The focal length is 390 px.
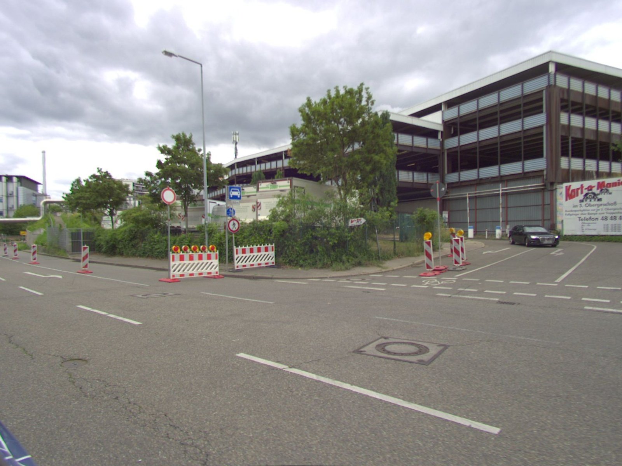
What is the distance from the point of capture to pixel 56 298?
912cm

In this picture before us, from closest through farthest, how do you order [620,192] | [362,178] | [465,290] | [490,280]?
[465,290] → [490,280] → [362,178] → [620,192]

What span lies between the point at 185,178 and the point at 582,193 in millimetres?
31957

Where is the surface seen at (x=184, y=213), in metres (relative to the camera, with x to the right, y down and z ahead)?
(-9.58, -1.47, 29.02)

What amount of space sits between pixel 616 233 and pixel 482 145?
17.7 metres

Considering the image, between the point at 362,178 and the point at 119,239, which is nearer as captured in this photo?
the point at 362,178

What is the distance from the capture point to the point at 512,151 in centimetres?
5000

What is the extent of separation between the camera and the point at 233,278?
14.6 meters

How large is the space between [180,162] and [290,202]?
9.52 meters

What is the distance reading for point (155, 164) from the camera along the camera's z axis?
1011 inches

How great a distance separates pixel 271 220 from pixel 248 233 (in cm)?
178

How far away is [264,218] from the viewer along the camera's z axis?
18.8 meters

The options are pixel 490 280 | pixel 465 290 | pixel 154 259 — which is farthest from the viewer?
pixel 154 259

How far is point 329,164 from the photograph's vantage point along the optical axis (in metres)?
19.2

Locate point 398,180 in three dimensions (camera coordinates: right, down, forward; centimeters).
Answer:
(878, -511, 3942)

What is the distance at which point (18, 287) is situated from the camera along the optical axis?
1148 cm

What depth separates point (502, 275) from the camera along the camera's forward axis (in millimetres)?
12873

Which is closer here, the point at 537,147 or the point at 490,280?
the point at 490,280

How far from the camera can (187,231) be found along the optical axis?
26326 millimetres

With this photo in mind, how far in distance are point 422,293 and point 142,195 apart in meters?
26.0

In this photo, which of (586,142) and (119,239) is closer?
(119,239)

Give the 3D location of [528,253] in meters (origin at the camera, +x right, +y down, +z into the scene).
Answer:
(11.55, 1.06, 21.05)

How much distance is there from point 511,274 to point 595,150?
4939cm
